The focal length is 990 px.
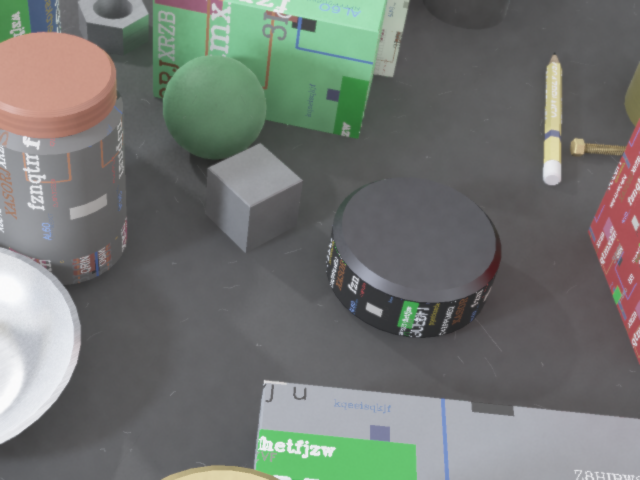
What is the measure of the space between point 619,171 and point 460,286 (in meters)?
0.12

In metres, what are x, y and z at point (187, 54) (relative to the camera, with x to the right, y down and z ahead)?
(-0.075, -0.105, 0.560)

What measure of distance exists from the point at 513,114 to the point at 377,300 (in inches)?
8.14

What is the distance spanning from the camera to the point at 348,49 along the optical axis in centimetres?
53.8

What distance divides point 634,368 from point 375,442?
0.535ft

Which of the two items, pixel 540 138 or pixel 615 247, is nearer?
pixel 615 247

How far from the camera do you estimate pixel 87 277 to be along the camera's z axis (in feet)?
1.56

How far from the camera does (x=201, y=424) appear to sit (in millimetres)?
436

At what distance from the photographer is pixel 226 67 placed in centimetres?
52.3

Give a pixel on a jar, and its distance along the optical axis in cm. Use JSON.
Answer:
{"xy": [61, 155], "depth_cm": 41.5}

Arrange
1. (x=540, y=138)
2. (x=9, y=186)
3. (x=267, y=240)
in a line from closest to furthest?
(x=9, y=186) → (x=267, y=240) → (x=540, y=138)

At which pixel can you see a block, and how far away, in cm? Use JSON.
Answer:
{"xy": [253, 197], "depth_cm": 48.9}

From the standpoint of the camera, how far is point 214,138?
0.52m

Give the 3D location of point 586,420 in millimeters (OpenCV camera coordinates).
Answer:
(112, 76, 416)

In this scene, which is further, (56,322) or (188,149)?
(188,149)

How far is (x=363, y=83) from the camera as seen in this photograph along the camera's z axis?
55.3 cm

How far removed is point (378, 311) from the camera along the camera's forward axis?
18.57 inches

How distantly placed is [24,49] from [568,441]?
28.5cm

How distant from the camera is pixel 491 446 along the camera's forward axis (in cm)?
40.1
